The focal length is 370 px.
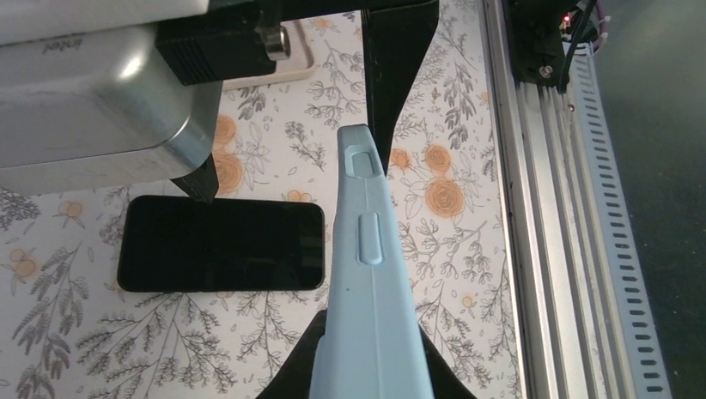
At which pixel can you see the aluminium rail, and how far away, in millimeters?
(541, 215), 368 millimeters

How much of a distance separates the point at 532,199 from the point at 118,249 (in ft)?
1.221

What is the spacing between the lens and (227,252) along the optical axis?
0.282m

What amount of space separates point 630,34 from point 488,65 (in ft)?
0.808

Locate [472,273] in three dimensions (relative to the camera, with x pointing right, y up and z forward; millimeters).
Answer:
(108, -66, 333)

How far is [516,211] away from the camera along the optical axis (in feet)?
1.199

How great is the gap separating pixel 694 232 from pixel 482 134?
0.266 meters

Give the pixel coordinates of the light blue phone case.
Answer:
(369,293)

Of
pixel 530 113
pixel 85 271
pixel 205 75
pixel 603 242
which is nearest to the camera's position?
pixel 205 75

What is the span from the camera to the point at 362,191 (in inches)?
3.53

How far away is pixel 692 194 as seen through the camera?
0.423 meters

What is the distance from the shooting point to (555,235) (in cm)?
36.3

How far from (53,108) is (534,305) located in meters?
0.368

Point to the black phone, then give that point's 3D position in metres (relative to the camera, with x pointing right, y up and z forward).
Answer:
(221, 244), at (-0.100, -0.034, 0.283)

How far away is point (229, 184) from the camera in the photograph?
1.007ft

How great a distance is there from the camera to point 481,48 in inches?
16.77

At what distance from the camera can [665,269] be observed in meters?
0.379

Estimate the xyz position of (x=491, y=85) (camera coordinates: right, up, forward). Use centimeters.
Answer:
(15.5, 12.8, 41.1)

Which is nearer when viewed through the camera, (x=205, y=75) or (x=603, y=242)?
(x=205, y=75)

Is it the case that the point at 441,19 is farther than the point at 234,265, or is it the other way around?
the point at 441,19
